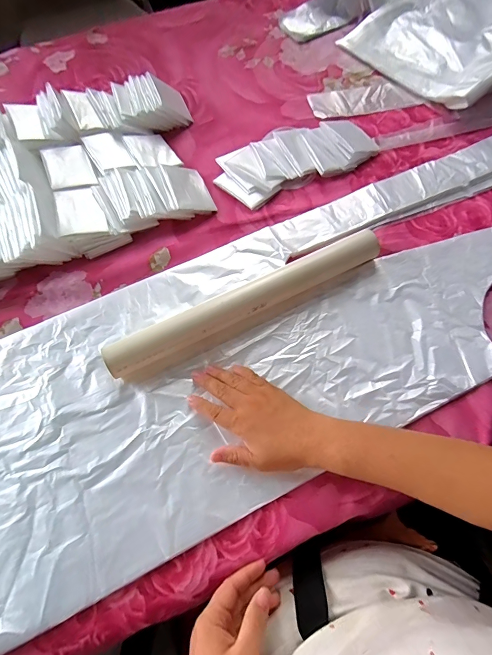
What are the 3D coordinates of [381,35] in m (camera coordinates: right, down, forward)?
(0.240, -0.519, 0.633)

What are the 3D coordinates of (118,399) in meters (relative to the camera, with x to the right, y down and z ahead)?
(-0.146, 0.082, 0.407)

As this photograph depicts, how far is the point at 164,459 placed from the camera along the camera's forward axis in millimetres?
383

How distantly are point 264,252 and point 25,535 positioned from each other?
16.17 inches

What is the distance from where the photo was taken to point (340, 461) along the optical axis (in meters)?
0.327

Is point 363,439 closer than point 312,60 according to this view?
Yes

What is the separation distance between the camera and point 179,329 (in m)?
0.402

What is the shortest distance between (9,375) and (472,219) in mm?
633

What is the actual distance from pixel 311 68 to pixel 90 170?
423 mm

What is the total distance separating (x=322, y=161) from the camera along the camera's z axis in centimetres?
52.9

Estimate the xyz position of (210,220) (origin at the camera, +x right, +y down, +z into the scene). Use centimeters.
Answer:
(-5.1, -15.2, 50.7)

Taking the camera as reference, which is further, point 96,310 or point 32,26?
point 32,26

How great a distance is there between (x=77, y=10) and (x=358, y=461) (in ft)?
4.689

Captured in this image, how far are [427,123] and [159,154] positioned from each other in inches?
16.82

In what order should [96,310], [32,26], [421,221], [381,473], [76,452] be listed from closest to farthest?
1. [381,473]
2. [76,452]
3. [96,310]
4. [421,221]
5. [32,26]

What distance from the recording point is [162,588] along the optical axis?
0.343 metres

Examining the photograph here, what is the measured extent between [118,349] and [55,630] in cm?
26.6

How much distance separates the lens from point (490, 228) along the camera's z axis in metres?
0.483

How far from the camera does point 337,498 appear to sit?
36.7 cm

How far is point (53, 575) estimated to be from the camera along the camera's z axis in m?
0.341

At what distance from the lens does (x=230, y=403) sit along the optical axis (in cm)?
38.5

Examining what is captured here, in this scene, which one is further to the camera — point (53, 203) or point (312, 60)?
point (312, 60)

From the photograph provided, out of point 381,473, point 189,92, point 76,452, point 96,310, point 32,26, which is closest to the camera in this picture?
point 381,473
